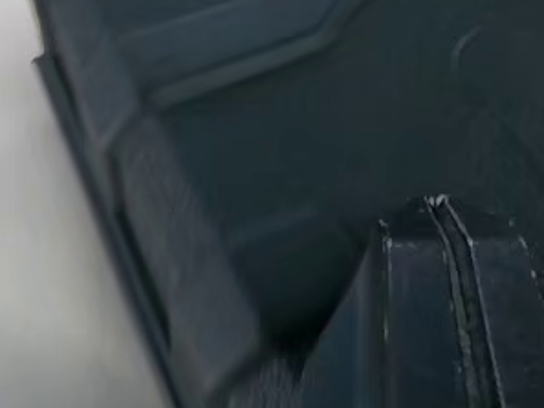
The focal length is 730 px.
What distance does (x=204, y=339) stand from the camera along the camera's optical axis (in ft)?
0.34

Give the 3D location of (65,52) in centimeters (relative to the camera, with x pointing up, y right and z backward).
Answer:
(3.1, -4.2, -15.4)

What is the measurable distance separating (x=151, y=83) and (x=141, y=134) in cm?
1.0

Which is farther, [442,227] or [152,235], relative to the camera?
[152,235]

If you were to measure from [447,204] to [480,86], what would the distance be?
37mm

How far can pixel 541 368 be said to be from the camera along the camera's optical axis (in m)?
0.06

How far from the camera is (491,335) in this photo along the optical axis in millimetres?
63

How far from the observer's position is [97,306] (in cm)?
13.5

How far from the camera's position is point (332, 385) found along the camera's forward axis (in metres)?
0.06

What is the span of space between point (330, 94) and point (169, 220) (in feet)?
0.11

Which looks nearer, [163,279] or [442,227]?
[442,227]

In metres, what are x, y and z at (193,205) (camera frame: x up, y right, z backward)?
(0.000, -0.012, -0.114)

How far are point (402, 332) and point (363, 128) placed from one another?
60mm

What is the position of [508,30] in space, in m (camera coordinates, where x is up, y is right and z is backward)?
(0.033, 0.044, -0.130)

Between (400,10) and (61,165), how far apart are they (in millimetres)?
76

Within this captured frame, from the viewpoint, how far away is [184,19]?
0.459 ft

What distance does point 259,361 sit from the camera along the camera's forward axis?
9.8 centimetres

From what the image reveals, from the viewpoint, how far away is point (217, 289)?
0.346 ft

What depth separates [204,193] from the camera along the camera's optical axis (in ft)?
0.38

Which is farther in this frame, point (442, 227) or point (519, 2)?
point (519, 2)

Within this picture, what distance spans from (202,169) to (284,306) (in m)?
0.03
